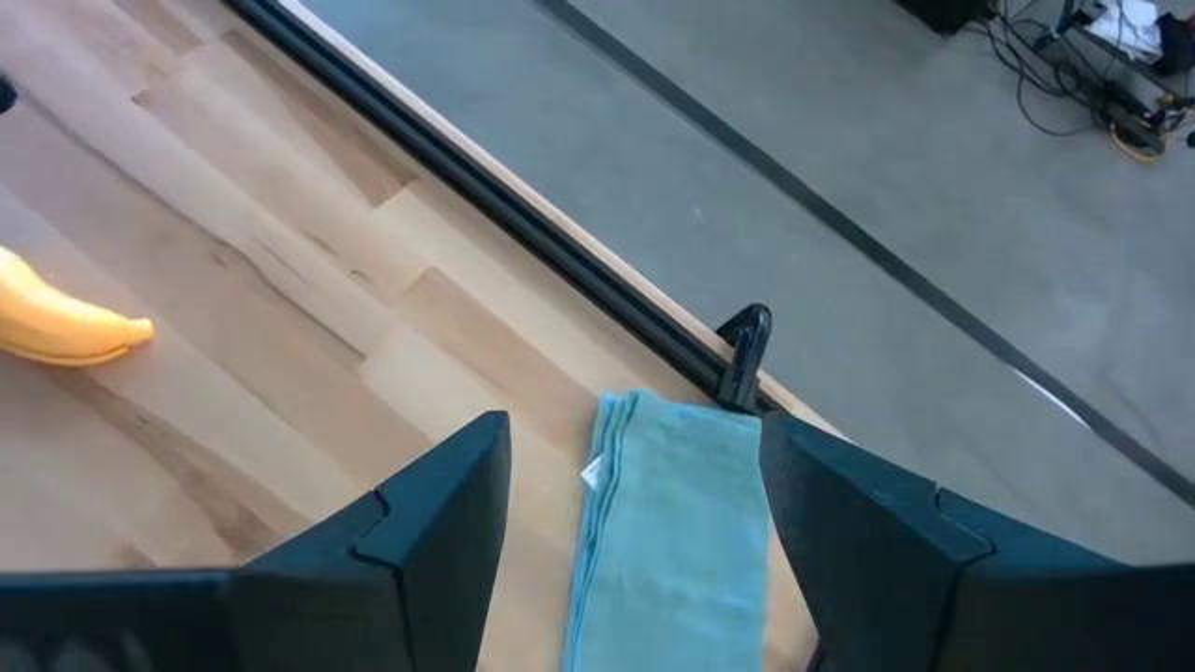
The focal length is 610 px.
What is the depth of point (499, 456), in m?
0.091
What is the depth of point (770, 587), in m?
0.382
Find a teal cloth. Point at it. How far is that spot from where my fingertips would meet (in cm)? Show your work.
Where the fingertips would meet: at (654, 437), depth ≈ 10.9 cm
Teal cloth: at (669, 575), depth ≈ 36.0 cm
Ahead = object depth - fingertip depth = 36.0 - 10.9 = 25.1 cm
Right of the fingertips ≈ 3.3 cm
Down from the fingertips ≈ 12.5 cm
Total distance = sqrt(ahead^2 + right^2 + down^2) = sqrt(25.1^2 + 3.3^2 + 12.5^2) = 28.2 cm
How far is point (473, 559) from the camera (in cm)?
8.0
